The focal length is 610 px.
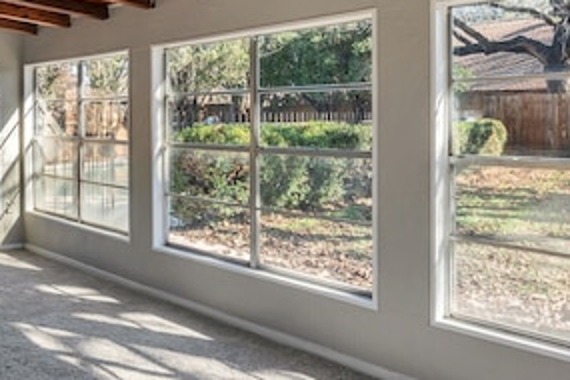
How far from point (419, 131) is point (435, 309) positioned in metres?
0.98

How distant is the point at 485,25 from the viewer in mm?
3406

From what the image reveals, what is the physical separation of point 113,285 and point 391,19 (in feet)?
11.6

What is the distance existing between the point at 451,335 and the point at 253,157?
5.90 feet

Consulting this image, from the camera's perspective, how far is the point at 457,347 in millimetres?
3598

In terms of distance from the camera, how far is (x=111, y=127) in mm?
5818

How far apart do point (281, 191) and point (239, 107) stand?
73 centimetres

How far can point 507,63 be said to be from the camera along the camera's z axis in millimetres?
3371

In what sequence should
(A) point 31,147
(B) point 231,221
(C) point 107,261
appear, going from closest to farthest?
(B) point 231,221 < (C) point 107,261 < (A) point 31,147

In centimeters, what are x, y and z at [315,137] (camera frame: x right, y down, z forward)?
(18, -37, 421)

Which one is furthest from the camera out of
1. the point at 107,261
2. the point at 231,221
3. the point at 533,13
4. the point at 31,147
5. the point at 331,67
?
the point at 31,147

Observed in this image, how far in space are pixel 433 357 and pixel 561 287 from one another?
2.55 ft

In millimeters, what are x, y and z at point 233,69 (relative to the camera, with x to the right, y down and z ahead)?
(-411, -939, 4632)

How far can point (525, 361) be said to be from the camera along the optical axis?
3.39 m

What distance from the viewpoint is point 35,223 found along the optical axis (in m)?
6.80

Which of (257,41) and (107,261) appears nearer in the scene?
(257,41)

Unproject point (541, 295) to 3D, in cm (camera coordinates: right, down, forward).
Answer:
(125, 50, 342)

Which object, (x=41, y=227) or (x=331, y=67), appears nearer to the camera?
(x=331, y=67)

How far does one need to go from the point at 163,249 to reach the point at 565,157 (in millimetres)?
3219

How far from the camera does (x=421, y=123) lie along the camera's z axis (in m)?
3.57

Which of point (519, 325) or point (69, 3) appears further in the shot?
point (69, 3)

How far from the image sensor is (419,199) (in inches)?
143

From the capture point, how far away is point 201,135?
4.97 meters
